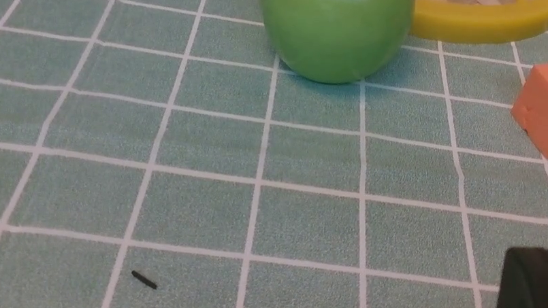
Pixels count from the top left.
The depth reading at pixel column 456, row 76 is 13.6 inches.
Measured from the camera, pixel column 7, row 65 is 12.3 inches away.
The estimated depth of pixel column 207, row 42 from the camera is 13.4 inches.
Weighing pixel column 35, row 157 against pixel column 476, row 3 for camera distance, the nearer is pixel column 35, row 157.
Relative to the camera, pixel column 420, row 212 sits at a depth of 10.8 inches.
